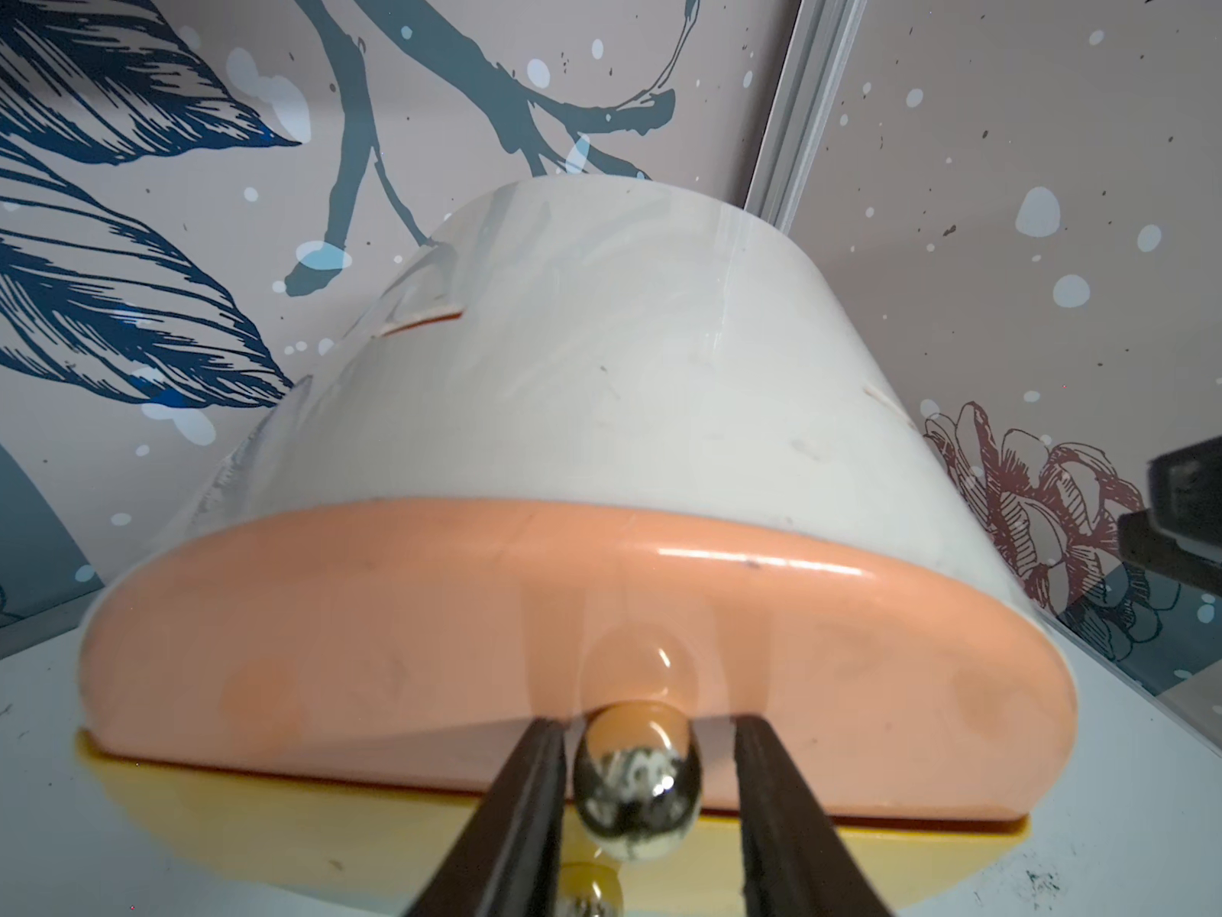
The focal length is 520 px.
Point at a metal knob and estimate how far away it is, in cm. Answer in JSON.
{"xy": [635, 772], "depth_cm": 7.7}
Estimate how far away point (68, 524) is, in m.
0.297
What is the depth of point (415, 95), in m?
0.315
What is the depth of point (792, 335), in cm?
13.0
